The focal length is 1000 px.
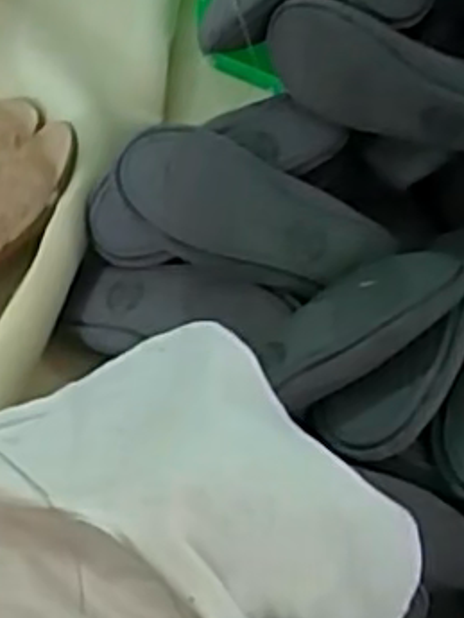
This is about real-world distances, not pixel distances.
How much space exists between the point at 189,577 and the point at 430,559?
425 mm

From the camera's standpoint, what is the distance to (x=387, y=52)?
2.549 feet

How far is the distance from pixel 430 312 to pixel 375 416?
84mm

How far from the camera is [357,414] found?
0.731 meters

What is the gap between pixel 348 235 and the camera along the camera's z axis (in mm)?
821

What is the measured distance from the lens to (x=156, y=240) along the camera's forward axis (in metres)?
0.807

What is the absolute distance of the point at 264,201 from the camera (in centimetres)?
79.7

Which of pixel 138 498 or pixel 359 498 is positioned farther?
pixel 359 498

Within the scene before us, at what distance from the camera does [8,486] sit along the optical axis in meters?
0.354

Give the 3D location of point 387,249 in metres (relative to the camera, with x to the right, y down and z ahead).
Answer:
(0.124, -0.048, 0.816)

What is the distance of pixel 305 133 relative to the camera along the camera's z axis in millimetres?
845

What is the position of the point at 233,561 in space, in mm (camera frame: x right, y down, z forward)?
(0, 94, 385)

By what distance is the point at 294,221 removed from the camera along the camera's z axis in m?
0.803

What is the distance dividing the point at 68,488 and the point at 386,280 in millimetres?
449

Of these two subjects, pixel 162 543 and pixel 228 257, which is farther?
pixel 228 257

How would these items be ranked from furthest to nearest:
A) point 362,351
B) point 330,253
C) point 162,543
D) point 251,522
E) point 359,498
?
point 330,253 → point 362,351 → point 359,498 → point 251,522 → point 162,543

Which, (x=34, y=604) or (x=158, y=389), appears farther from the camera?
(x=158, y=389)

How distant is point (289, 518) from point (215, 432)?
0.043 m

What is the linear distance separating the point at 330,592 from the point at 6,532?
13.8 cm

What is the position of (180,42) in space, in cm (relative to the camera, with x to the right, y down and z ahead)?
(-5.4, -27.8, 102.5)

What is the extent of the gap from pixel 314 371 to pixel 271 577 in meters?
0.332

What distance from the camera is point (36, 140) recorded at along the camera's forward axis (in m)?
0.885

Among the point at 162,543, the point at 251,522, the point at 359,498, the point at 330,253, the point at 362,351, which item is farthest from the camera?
the point at 330,253
